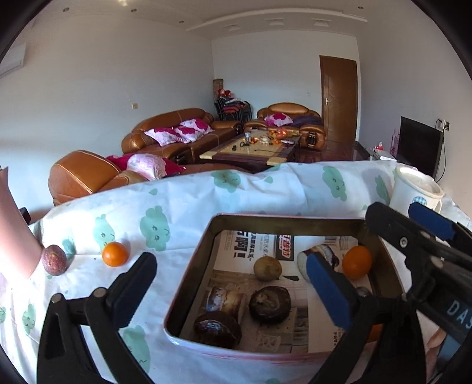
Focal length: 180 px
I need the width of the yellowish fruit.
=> 2.9 centimetres or so.
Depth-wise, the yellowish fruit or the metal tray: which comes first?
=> Closer: the yellowish fruit
